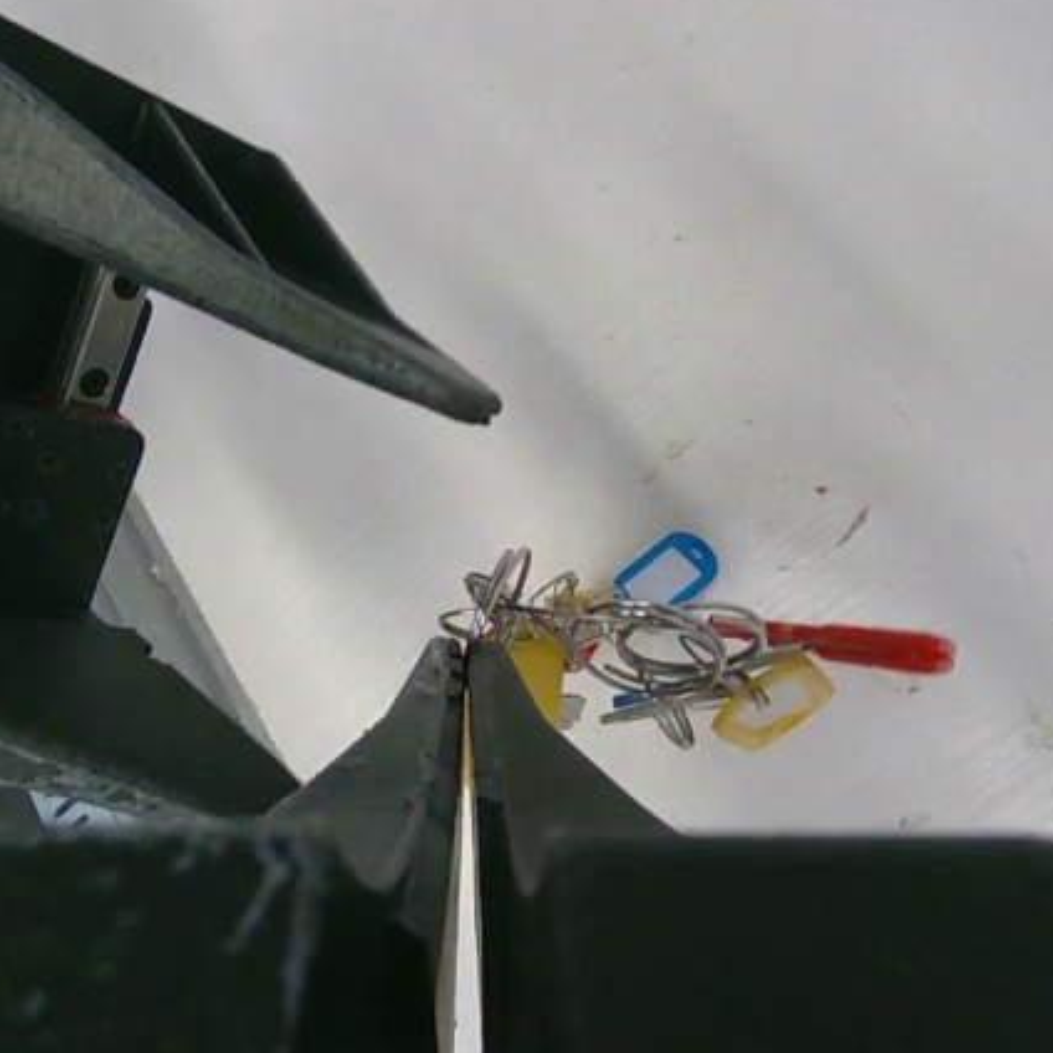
**Question:** What gripper opening do I need for the blue tag at (659, 574)?
**Answer:** 31 mm

**Question:** Can you measure the blue tag at (659, 574) to the yellow tag at (790, 689)?
**Answer:** 60 mm

**Question:** distance from camera to the blue tag at (659, 574)?
**Answer:** 350 mm

